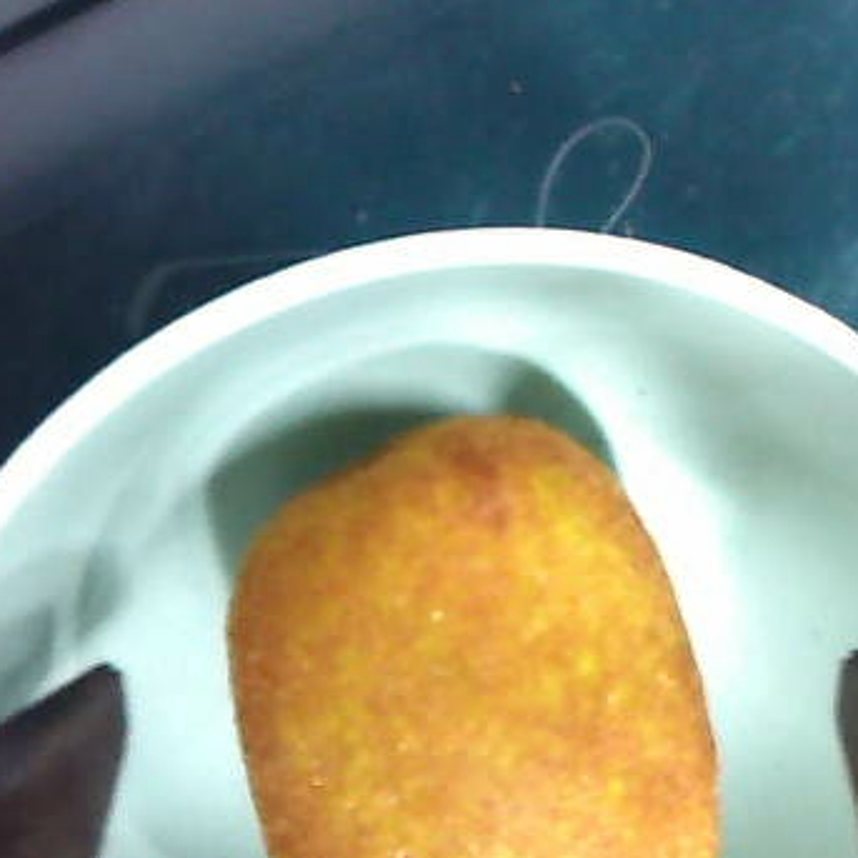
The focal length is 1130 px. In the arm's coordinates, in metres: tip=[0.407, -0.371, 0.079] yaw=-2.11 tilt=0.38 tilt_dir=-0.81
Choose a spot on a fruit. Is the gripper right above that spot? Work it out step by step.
Fruit: pixel (474, 711)
Where the gripper would land: (495, 690)
Error right in the picture ~ -0.003 m
Error up in the picture ~ -0.002 m
Picture right, in the arm's axes = (cos(yaw), sin(yaw)) = (cos(-2.11), sin(-2.11)) = (-0.513, -0.858)
Picture up, in the arm's axes = (-sin(yaw), cos(yaw)) = (0.858, -0.513)
Move = error right * picture right + error up * picture up = -0.003 * (-0.513, -0.858) + (-0.002) * (0.858, -0.513) = (0.000, 0.004) m
Goal = tip + move = (0.407, -0.371) + (0.000, 0.004) = (0.407, -0.367) m
Length of the move = sqrt(0.000**2 + 0.004**2) = 0.004 m
Lined up (within 0.02 m)? 0.004 < 0.02, so yes
